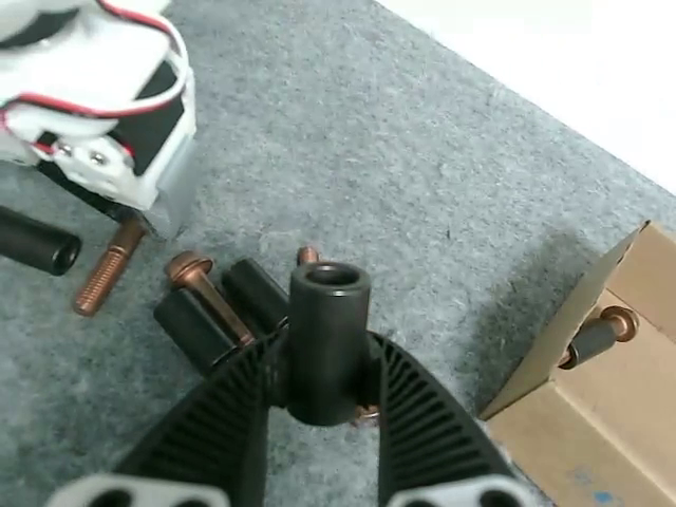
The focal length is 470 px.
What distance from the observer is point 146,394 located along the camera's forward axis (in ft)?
0.56

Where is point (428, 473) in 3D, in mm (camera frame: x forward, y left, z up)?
(82, -13, -38)

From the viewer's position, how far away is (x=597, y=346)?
0.23 metres

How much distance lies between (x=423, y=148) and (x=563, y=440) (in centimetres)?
20.4

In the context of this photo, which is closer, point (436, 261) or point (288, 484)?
point (288, 484)

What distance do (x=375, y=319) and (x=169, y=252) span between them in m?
0.10

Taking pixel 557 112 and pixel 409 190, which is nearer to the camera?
pixel 409 190

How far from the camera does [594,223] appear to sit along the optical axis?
332 millimetres

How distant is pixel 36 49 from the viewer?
12.0 centimetres

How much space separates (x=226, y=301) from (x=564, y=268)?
0.20 meters

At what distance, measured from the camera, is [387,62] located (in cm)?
37.5

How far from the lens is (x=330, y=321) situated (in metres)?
0.11

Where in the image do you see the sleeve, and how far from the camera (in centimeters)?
[329,306], 11.1 centimeters

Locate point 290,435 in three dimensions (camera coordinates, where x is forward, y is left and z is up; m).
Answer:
(0.178, 0.022, -0.068)

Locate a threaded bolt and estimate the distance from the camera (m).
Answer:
[104,280], 0.185 m

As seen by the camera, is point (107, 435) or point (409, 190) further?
point (409, 190)

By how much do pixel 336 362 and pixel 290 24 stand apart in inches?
12.66

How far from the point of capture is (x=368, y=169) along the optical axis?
288 millimetres

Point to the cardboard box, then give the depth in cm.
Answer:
(645, 423), 23.7 cm

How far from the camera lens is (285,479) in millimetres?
169
